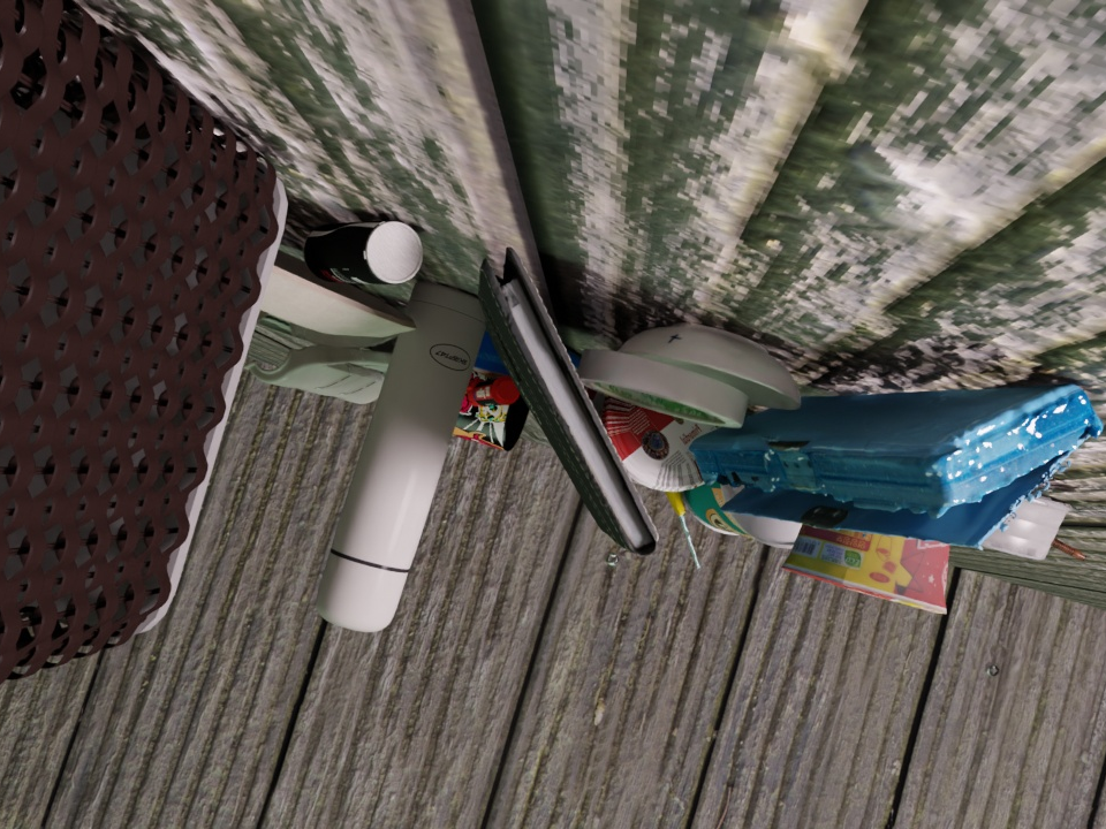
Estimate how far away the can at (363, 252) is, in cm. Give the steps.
Opposite edges: (303, 252), (423, 252)
Real size ≈ 6.2 cm
Apparent size = 423 - 303 = 120 px
Focal length ≈ 1060 px
Distance = focal length * real size / apparent size = 1060 * 6.2 / 120 = 54.8 cm
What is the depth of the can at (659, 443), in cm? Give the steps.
Opposite edges: (596, 395), (709, 430)
Real size ≈ 7.7 cm
Apparent size = sqrt((709 - 596)^2 + (430 - 395)^2) = 118 px
Distance = focal length * real size / apparent size = 1060 * 7.7 / 118 = 69.2 cm
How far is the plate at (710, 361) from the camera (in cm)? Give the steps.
Opposite edges: (634, 335), (800, 403)
Real size ≈ 9.8 cm
Apparent size = sqrt((800 - 634)^2 + (403 - 335)^2) = 179 px
Distance = focal length * real size / apparent size = 1060 * 9.8 / 179 = 58.0 cm
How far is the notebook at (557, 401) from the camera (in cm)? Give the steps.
Opposite edges: (487, 259), (641, 555)
Real size ≈ 18.9 cm
Apparent size = sqrt((641 - 487)^2 + (555 - 259)^2) = 334 px
Distance = focal length * real size / apparent size = 1060 * 18.9 / 334 = 60.0 cm
